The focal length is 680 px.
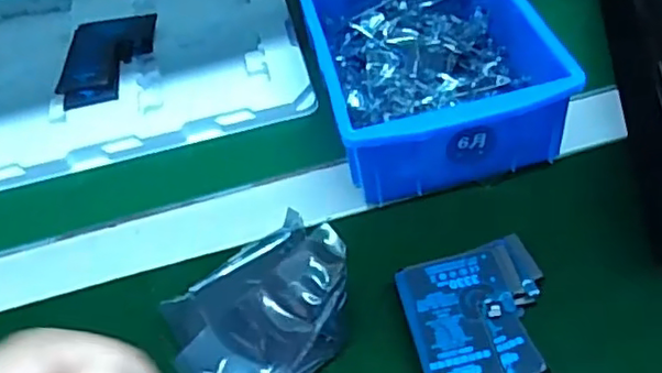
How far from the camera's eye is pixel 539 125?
0.373m

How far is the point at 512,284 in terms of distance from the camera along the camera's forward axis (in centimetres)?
33.3

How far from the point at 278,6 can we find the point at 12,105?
206 mm

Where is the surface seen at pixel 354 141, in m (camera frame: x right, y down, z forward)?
(0.013, -0.023, 0.353)

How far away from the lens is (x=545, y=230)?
0.369m

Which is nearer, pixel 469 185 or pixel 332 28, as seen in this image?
pixel 469 185

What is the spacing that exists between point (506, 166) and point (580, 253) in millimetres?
66

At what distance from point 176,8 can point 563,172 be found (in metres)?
0.334

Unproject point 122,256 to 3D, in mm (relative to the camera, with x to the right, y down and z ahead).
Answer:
(-119, 41, 402)

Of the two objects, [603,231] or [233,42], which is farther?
[233,42]

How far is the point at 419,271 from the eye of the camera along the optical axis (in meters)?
0.344

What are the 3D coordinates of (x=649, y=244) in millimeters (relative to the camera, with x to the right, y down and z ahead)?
(167, 31, 346)

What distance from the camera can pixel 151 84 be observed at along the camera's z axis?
501 millimetres

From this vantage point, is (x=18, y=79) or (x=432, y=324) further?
(x=18, y=79)

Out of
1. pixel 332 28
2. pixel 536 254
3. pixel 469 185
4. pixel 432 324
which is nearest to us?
pixel 432 324

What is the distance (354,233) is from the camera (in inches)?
15.25

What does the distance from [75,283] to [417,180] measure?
0.663 ft

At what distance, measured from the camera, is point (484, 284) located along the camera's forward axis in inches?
13.16

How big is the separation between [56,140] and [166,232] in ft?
0.382

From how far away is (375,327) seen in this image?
0.349 metres

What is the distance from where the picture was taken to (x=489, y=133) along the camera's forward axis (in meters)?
0.372

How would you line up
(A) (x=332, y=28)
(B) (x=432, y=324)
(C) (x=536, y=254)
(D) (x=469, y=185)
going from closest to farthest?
(B) (x=432, y=324)
(C) (x=536, y=254)
(D) (x=469, y=185)
(A) (x=332, y=28)

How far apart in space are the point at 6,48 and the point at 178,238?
265mm
